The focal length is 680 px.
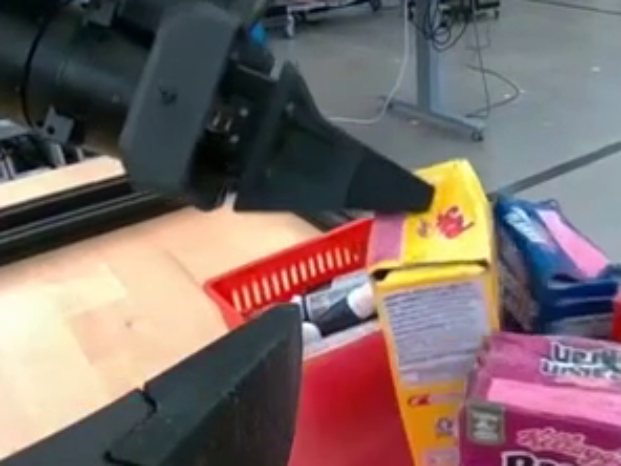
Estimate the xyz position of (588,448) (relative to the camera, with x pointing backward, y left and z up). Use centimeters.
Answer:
(-20.5, -8.7, -6.8)

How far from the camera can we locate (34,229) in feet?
1.976

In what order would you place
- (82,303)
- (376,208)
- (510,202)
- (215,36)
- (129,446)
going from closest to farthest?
(129,446), (215,36), (376,208), (510,202), (82,303)

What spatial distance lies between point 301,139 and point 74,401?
9.95 inches

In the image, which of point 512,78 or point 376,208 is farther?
point 512,78

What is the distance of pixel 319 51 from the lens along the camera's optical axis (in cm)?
452.1

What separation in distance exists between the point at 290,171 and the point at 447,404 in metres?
0.114

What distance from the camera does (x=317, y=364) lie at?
0.329 meters

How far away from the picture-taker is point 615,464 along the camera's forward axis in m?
0.203

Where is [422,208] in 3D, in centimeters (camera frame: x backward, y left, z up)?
(-27.7, -4.7, 1.0)

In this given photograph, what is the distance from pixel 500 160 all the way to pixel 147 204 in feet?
7.589

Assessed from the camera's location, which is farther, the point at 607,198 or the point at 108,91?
the point at 607,198

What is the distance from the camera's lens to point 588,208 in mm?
2298

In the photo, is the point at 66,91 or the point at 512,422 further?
the point at 66,91

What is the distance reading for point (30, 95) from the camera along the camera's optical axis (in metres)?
0.262

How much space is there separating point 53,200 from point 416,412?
0.463 m

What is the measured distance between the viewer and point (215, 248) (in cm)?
57.8

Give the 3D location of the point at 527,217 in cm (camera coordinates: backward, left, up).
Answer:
(-31.2, -10.3, 0.7)

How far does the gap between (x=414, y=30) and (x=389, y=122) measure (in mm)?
456

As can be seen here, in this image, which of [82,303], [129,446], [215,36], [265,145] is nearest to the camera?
[129,446]

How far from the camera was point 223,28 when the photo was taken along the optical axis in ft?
0.641

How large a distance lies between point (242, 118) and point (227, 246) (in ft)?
1.111

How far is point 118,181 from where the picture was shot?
66.4 centimetres
